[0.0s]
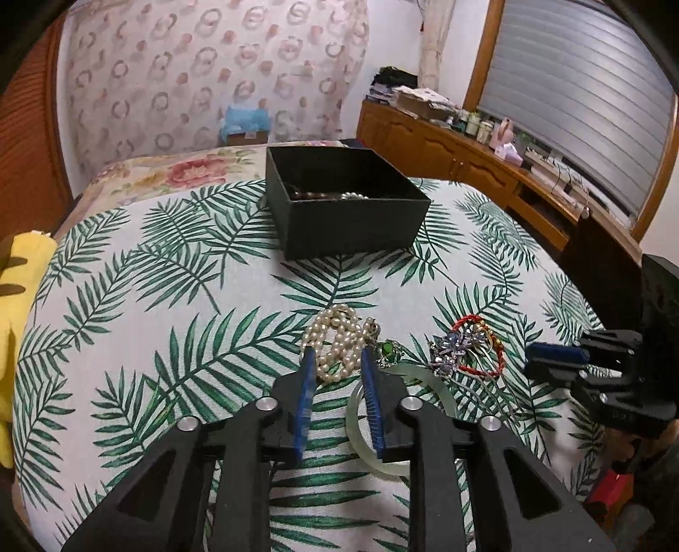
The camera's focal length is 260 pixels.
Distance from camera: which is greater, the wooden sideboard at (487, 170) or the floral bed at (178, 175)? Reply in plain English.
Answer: The wooden sideboard is more distant.
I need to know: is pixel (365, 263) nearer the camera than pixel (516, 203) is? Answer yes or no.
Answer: yes
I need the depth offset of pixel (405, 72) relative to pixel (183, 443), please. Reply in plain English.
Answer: Around 57.6 inches deeper.
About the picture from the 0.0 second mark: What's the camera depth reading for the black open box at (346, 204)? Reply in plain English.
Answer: 7.3 inches.
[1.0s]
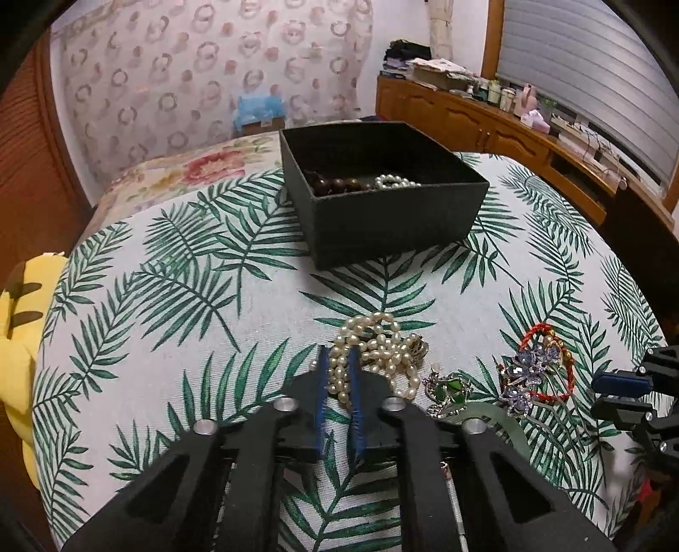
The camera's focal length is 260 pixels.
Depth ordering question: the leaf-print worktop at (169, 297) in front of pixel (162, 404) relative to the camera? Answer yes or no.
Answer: no
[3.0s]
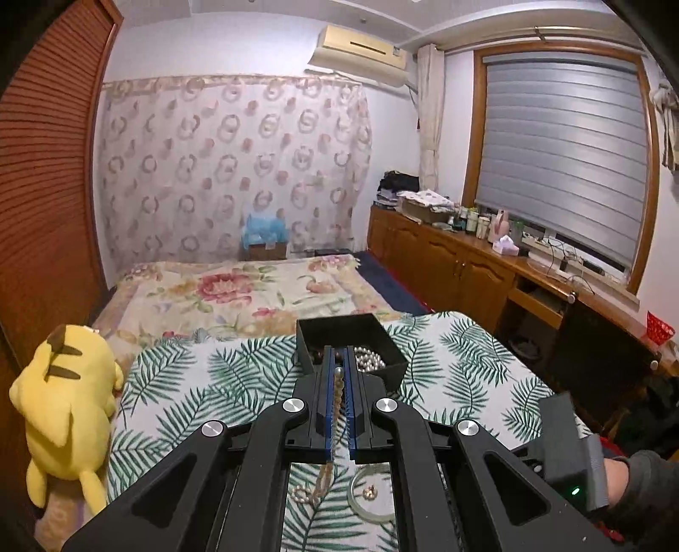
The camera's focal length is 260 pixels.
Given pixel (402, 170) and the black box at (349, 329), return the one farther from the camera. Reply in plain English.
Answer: Pixel (402, 170) is more distant.
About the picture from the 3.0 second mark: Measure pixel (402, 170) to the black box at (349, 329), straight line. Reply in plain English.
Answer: Estimated: 90.6 inches.
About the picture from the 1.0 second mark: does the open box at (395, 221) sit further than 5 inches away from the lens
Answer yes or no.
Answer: yes
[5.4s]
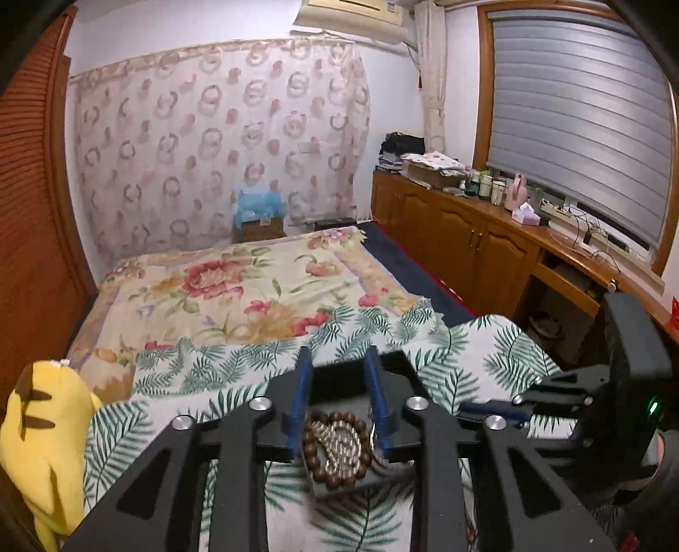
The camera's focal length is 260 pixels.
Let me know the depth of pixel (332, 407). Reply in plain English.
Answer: The depth is 10.4 inches.
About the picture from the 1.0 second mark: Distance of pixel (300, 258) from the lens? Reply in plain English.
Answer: About 7.0 inches from the camera.
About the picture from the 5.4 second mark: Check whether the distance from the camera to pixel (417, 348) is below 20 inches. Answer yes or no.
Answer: yes
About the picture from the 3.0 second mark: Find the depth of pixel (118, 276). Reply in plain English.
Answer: 64.1 inches, roughly.
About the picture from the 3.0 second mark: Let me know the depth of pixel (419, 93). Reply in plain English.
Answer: It's roughly 70.9 inches from the lens.
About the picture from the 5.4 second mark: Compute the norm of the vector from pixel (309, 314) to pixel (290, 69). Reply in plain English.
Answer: About 69.2 inches.
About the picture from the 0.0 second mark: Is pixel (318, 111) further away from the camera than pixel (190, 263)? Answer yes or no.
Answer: yes
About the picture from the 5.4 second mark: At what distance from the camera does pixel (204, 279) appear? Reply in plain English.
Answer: Close to 38.4 inches.
